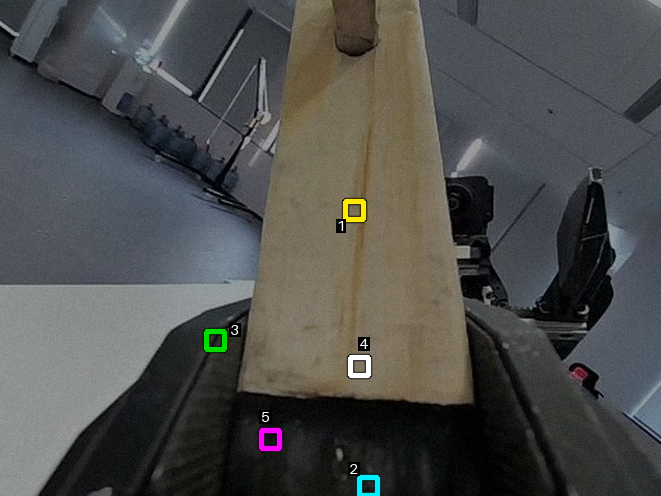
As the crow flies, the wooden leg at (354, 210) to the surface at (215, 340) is 1.5 inches.
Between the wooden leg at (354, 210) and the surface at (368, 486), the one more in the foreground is the surface at (368, 486).
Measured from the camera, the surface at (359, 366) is 2.8 inches away.
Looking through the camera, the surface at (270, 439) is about 2.6 inches away.
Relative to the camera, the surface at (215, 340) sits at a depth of 2.8 inches.
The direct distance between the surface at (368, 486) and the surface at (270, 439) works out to 0.7 inches.
